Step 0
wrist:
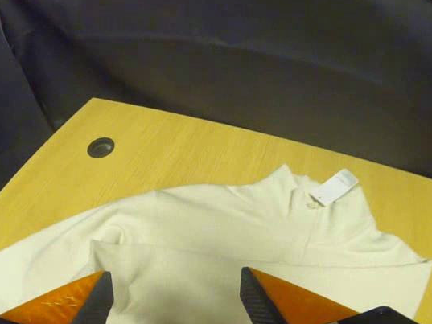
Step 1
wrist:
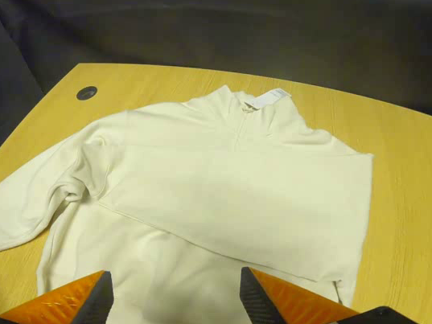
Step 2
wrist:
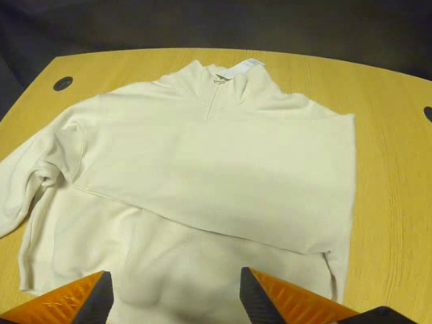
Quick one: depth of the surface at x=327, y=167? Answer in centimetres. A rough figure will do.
About 34 cm

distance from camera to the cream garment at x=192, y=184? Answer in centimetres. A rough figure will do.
About 35 cm

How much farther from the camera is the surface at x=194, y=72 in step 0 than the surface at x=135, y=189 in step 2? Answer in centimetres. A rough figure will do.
10 cm

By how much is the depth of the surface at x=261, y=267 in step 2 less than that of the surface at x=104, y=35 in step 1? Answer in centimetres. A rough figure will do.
30 cm

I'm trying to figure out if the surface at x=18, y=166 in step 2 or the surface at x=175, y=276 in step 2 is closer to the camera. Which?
The surface at x=175, y=276 in step 2

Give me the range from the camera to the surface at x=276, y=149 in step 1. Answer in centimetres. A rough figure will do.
About 44 cm

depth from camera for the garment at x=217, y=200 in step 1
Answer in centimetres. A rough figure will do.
About 37 cm

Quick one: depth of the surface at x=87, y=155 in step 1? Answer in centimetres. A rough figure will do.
About 40 cm

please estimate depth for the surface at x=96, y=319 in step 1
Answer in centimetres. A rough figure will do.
About 9 cm

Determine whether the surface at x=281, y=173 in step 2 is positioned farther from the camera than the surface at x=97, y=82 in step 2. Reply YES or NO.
NO

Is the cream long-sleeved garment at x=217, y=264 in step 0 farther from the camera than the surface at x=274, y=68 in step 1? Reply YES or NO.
NO

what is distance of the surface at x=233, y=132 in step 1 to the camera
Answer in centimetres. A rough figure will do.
About 46 cm

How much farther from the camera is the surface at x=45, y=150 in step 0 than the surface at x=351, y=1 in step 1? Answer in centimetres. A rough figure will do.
11 cm

